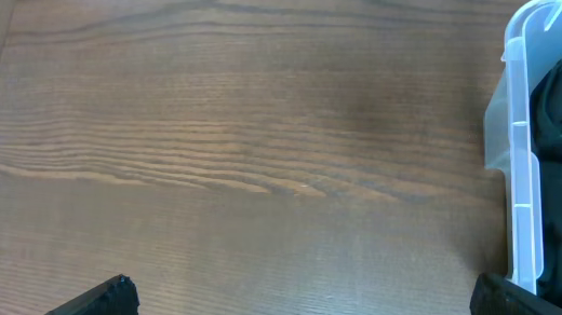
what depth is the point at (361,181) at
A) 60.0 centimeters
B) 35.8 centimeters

B)

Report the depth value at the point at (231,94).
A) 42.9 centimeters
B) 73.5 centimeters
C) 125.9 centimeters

A)

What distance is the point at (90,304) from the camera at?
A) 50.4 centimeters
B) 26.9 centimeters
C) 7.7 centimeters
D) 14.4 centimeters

C)

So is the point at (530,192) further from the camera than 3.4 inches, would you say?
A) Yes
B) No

A)

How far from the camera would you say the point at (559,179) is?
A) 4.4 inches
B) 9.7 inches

B)

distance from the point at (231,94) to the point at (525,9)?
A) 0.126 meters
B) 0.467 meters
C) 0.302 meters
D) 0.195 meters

C)

